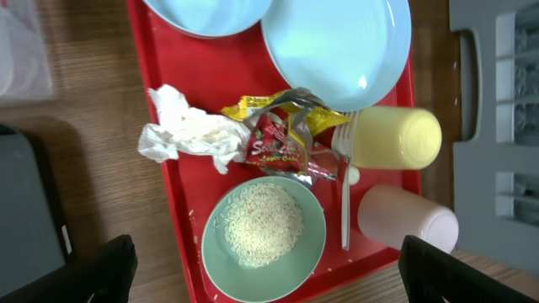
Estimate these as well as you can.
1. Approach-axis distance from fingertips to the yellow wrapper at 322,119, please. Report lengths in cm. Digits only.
18.2
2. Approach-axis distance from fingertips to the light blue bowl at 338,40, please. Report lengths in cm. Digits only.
25.7
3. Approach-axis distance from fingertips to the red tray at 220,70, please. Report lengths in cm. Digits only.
20.3
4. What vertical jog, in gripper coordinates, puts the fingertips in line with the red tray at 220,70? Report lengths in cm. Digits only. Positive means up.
2.7
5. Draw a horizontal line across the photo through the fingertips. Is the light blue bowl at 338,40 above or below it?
above
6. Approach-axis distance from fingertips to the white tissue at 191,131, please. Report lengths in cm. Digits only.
14.2
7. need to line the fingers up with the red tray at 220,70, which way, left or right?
left
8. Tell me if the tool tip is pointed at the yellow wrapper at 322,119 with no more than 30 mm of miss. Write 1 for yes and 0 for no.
0
